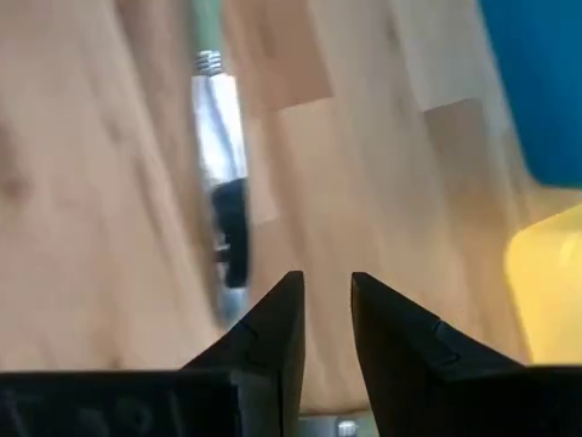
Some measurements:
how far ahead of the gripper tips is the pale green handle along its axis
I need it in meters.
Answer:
0.11
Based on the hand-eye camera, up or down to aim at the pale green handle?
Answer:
up
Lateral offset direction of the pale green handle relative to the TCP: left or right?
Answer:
left
